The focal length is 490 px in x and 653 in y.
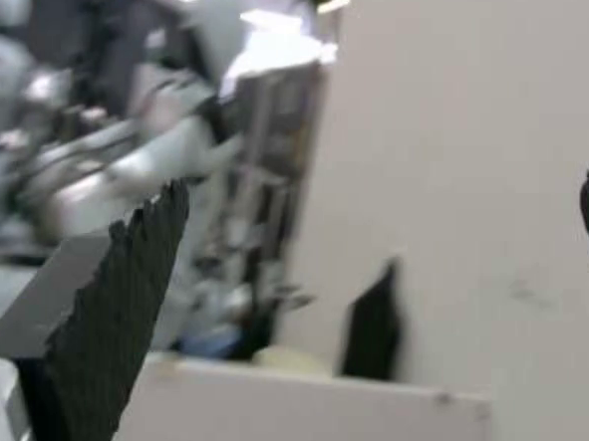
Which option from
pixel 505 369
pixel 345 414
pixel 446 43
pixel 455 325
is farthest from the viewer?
pixel 446 43

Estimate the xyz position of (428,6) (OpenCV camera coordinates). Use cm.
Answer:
(47.4, -57.0, 165.6)

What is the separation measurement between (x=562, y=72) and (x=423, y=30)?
0.579 m

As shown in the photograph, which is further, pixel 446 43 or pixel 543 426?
pixel 446 43

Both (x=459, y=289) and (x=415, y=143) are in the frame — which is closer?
(x=459, y=289)

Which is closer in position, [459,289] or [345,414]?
[345,414]

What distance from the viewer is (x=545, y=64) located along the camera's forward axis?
1.224m

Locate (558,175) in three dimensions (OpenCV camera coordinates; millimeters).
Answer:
(668, -85, 1157)

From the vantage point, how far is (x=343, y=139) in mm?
2000

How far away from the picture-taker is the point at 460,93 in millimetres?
1471

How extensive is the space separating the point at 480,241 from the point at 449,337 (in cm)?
23.3

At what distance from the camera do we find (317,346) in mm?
1923

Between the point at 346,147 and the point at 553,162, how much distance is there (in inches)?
36.24

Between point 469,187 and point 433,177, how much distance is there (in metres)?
0.158

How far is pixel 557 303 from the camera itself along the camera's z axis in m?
1.123

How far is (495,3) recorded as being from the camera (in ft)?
4.564

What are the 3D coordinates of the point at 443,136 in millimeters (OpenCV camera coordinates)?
(482, -203, 1512)

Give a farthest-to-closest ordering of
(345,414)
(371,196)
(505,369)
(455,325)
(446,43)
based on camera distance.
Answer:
1. (371,196)
2. (446,43)
3. (455,325)
4. (505,369)
5. (345,414)

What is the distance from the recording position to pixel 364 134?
74.12 inches

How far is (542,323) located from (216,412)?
78.9 cm

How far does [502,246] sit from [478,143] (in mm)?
253

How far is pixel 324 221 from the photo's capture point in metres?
2.031

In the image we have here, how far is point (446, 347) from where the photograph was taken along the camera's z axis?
1.391 m
